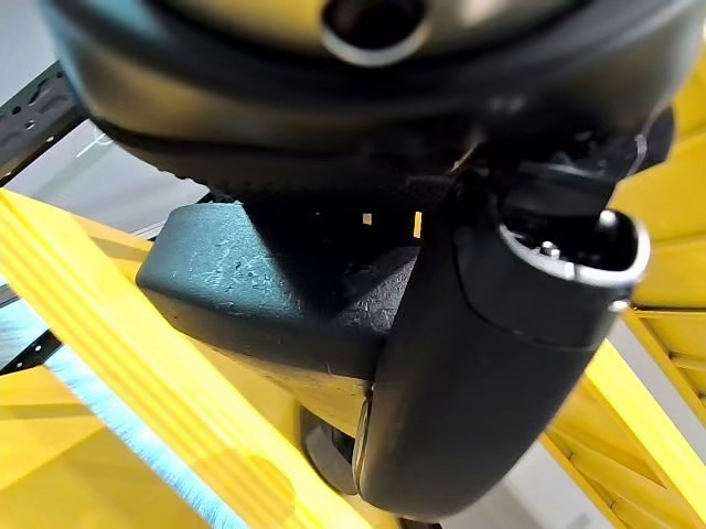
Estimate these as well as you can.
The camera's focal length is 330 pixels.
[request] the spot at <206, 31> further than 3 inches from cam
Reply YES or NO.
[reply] NO
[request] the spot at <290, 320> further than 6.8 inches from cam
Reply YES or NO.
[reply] NO
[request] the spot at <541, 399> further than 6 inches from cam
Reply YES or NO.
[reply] NO
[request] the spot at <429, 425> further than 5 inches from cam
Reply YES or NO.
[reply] NO
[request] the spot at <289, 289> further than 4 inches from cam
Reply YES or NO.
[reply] NO
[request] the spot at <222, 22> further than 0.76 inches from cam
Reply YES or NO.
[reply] YES
